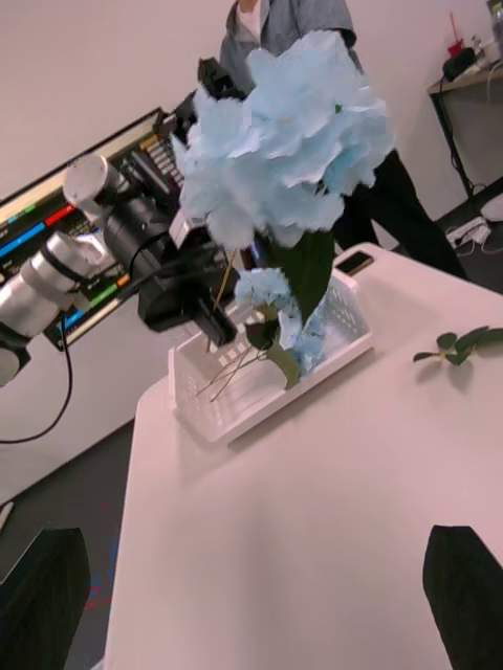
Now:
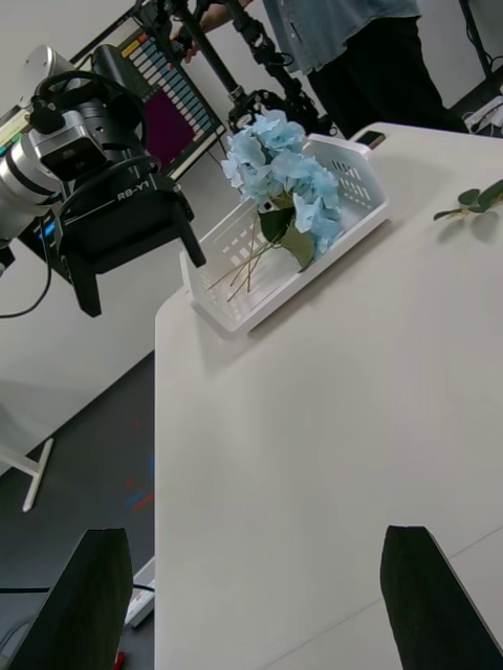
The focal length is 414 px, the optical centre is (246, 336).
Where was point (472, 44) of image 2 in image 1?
[455, 170]
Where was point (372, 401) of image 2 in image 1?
[344, 547]
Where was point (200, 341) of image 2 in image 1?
[180, 441]
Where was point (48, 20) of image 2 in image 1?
[78, 111]
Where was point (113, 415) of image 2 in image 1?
[81, 484]
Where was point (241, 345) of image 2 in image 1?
[220, 455]
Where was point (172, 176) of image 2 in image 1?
hidden
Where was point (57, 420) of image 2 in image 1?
[21, 483]
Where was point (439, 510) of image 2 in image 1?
out of view
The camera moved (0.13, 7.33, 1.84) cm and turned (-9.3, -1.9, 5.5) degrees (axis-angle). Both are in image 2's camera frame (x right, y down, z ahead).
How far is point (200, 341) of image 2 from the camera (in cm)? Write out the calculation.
Match in image 1: (180, 441)
Lens distortion: small
Corrected for the turn = (180, 441) rotated by (9.3, 1.9, -5.5) degrees = (203, 376)
Disparity in y = 376 - 341 = 35 px
Pixels from centre = 376 - 336 = 40 px
Depth = (focal length × move down - pixels from centre × move ahead) / disparity = (414 × 7.33 - 40 × 1.84) / 35 = (3034.62 - 73.6) / 35 = 2961.02 / 35 = 84.6 cm
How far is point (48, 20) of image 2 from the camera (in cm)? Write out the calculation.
Match in image 1: (78, 111)
Lens distortion: too large to triangulate
Depth ≈ 182.8 cm
